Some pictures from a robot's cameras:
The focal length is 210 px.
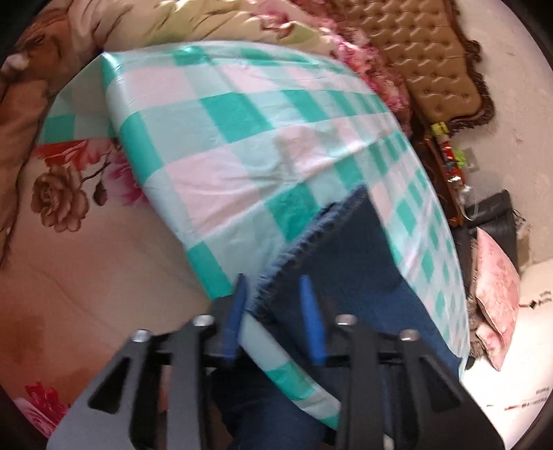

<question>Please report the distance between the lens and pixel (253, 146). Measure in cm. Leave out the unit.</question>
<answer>16.8</answer>
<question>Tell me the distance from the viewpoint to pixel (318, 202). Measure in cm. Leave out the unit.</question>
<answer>19.7</answer>
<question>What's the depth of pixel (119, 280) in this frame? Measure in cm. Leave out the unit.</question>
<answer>18.4</answer>
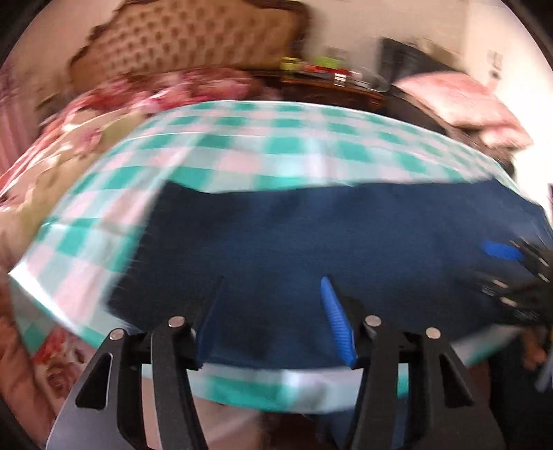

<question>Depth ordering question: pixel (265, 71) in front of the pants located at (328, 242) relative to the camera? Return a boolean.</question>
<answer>false</answer>
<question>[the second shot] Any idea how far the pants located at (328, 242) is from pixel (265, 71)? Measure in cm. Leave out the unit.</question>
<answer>138.1</answer>
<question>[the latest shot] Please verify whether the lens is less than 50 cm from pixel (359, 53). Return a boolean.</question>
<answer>false</answer>
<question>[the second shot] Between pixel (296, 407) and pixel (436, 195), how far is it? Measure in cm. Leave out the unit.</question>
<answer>28.5</answer>
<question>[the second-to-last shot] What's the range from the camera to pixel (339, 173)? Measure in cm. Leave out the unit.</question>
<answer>22.9</answer>
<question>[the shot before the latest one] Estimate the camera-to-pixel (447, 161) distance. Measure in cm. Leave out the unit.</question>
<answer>92.4</answer>
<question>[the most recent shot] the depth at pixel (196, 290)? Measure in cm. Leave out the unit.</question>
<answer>14.6</answer>
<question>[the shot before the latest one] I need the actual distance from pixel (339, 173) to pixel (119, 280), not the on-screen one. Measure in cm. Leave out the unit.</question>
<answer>27.5</answer>
